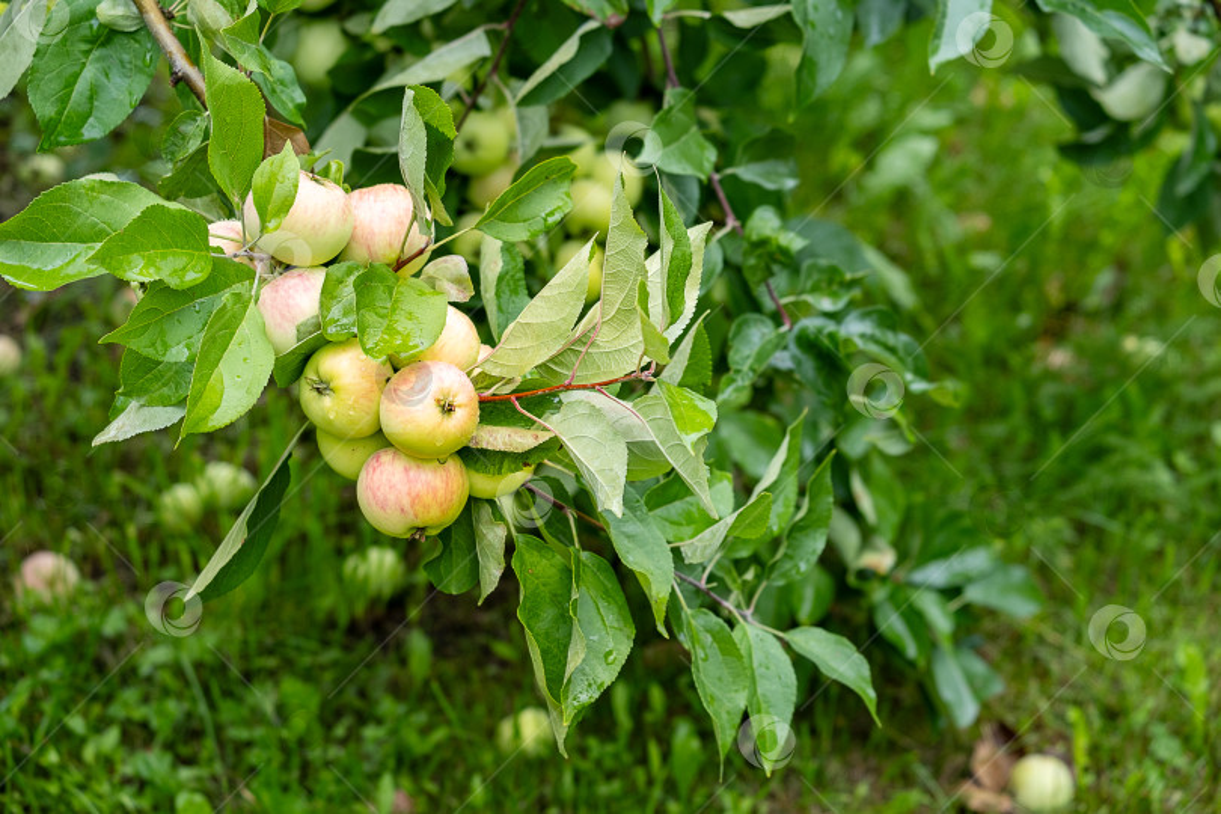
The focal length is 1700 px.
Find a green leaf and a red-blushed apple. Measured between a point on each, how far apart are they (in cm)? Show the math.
Green leaf: at (247, 534), depth ≈ 83.1 cm
Red-blushed apple: at (410, 492), depth ≈ 78.7 cm
Offset in the image plane ≈ 8.8 cm
Depth offset = 83.1 - 78.7 = 4.4 cm
Straight-line distance = √(offset in the image plane² + depth offset²) = √(8.8² + 4.4²) = 9.8 cm
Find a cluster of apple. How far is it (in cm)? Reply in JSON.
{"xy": [359, 389], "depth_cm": 77.6}
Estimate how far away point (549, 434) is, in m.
0.773
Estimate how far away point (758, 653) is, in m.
0.932
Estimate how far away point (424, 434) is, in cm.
75.7
